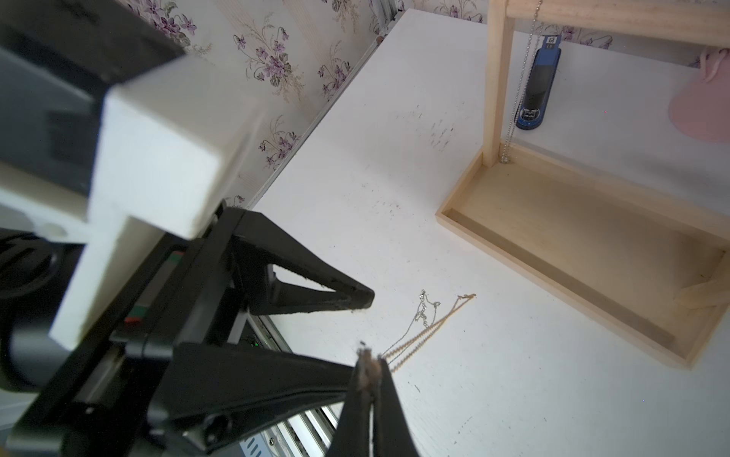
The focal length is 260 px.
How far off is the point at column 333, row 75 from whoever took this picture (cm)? About 67.2cm from the camera.
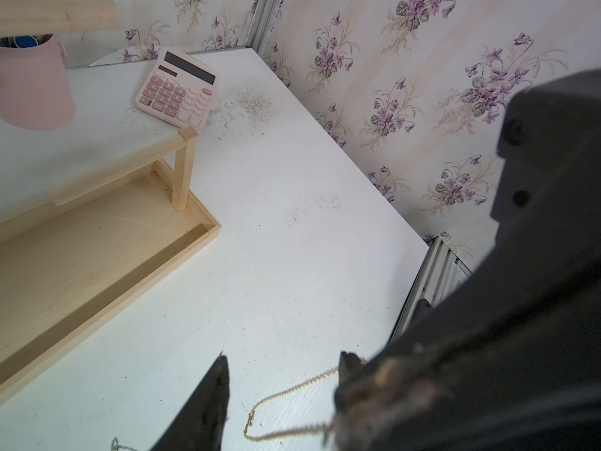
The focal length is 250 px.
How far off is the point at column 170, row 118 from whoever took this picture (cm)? About 44.8cm from the camera.
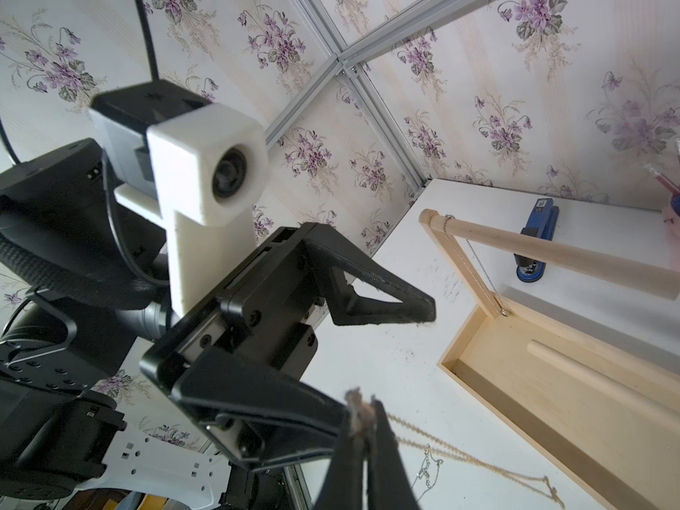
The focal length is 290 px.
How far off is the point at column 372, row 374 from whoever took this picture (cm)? About 58.8cm from the camera.
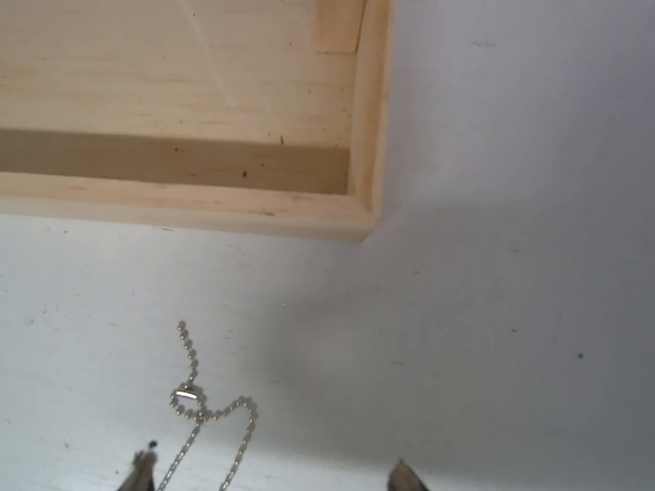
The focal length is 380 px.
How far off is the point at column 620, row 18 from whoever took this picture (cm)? About 16.2cm from the camera.
